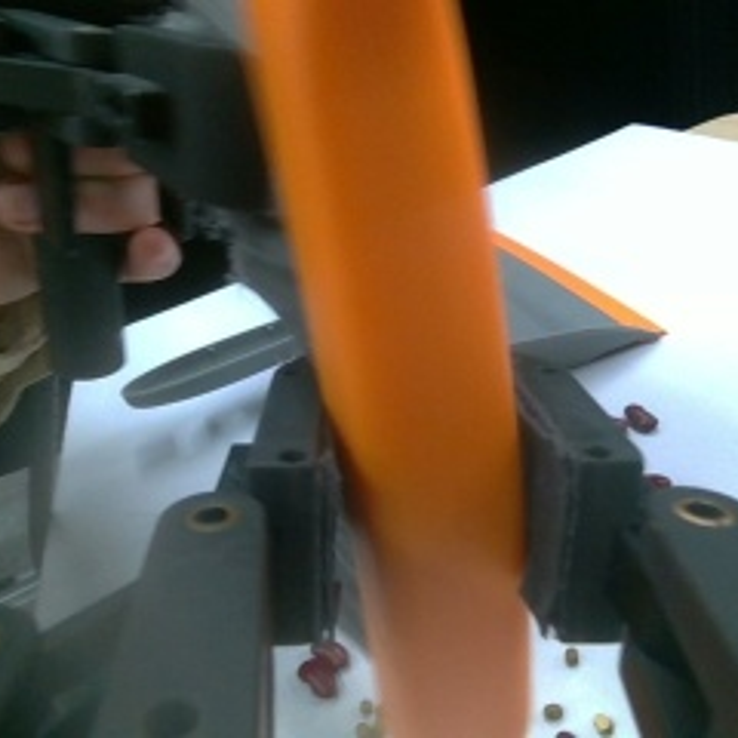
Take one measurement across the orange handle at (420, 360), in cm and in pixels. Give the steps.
Real span ≈ 2.3 cm
Edges: (320, 379), (504, 346)
Span in the image = √((504 − 320)² + (379 − 346)²) = 187 px
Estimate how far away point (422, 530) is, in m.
0.083
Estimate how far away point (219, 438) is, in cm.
35.0
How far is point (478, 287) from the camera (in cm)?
7.7
